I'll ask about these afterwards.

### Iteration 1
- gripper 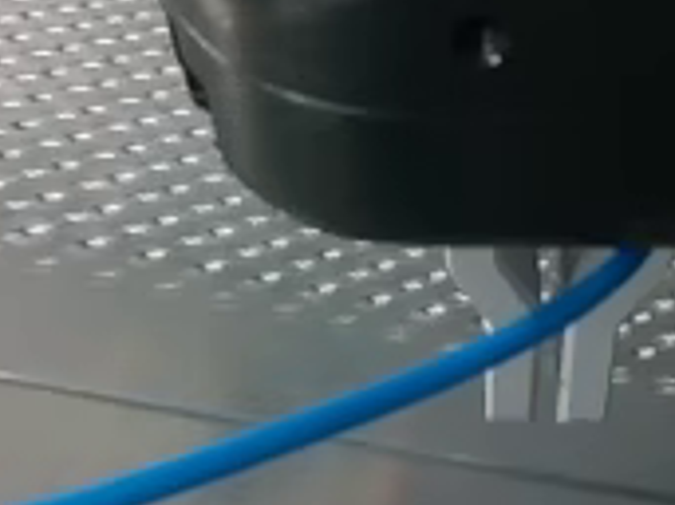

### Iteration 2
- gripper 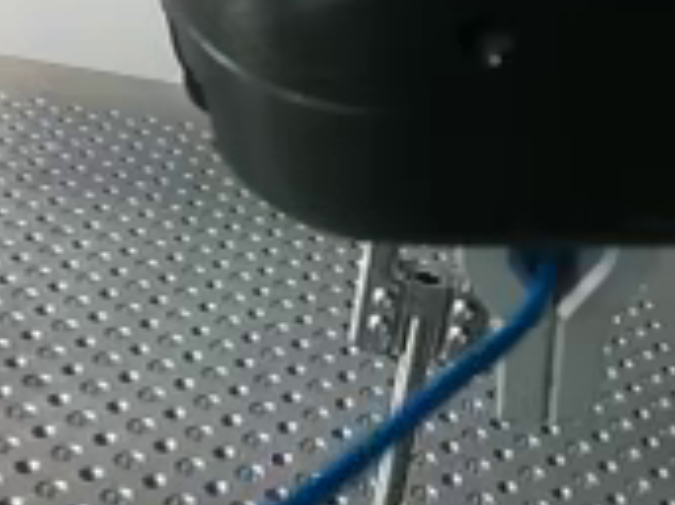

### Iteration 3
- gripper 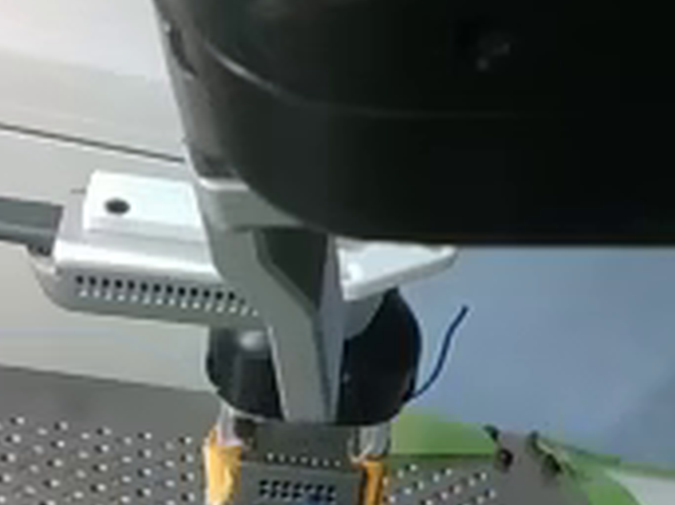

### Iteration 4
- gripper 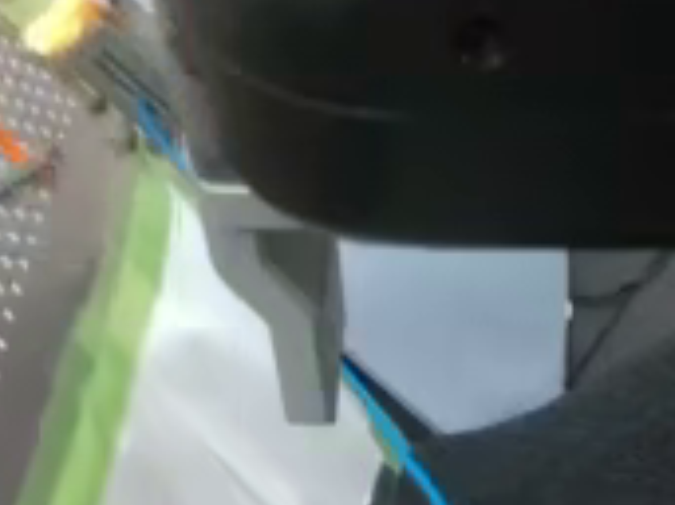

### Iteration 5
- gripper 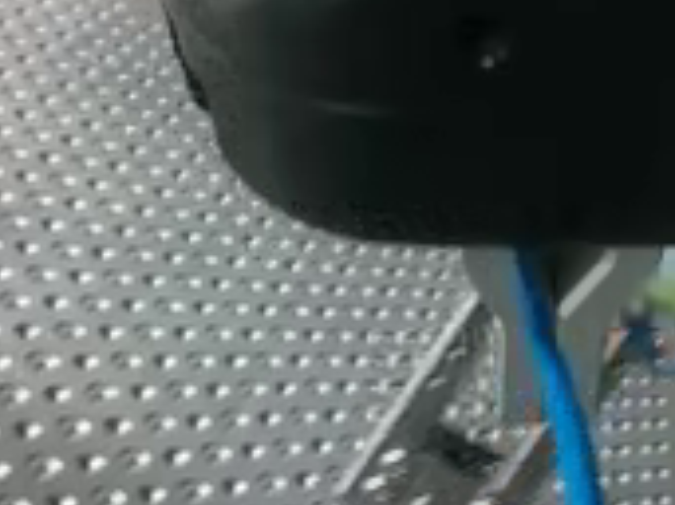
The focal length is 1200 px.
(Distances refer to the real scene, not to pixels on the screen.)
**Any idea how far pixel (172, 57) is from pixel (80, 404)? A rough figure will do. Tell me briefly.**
Straight line: 27 centimetres.

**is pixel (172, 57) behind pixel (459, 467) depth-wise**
yes

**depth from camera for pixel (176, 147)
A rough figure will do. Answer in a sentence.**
The depth is 53 centimetres.

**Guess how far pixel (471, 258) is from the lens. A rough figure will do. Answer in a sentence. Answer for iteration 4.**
I'd say 112 centimetres.

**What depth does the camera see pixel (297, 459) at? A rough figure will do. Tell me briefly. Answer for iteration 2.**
42 centimetres or so.

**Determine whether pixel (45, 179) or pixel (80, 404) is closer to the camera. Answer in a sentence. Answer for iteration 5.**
Pixel (80, 404) sits closer.

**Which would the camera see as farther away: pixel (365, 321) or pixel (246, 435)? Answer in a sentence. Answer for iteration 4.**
Pixel (365, 321) is further away.

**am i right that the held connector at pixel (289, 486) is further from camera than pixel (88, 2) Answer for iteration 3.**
no

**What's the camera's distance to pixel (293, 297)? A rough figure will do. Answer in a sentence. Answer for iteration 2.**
The depth is 52 centimetres.

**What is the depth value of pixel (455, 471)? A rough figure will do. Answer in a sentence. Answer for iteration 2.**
It's about 42 centimetres away.

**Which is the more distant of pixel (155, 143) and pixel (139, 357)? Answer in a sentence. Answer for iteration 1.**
The more distant is pixel (155, 143).

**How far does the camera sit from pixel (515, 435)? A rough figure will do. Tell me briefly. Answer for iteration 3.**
71 centimetres from the camera.

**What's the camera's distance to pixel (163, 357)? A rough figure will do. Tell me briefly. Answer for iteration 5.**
41 centimetres, roughly.

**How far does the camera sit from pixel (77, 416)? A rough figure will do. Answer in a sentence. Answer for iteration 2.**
It's 43 centimetres away.

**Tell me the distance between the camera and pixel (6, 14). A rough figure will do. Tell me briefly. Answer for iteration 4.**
Depth: 70 centimetres.

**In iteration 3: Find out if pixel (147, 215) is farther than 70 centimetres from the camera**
no

